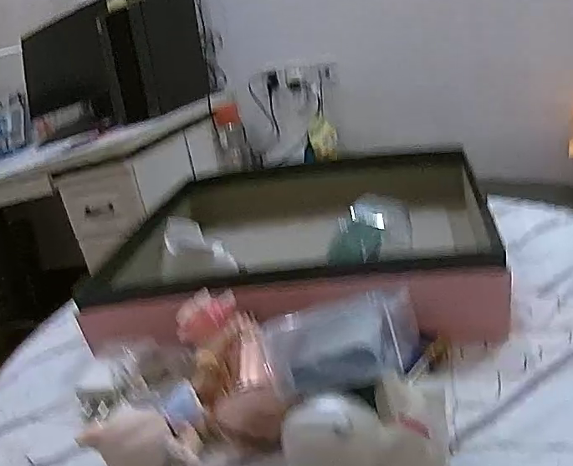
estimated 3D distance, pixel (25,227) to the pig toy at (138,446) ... 7 feet
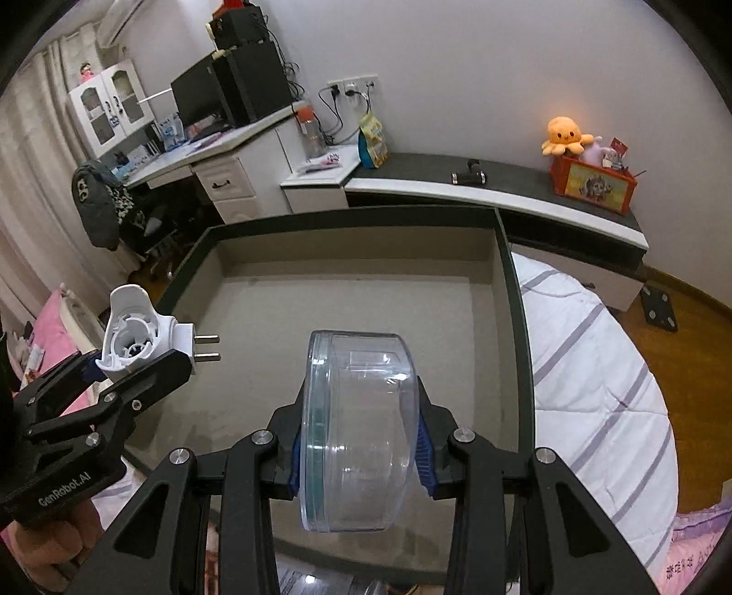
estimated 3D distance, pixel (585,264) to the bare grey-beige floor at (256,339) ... 3 feet
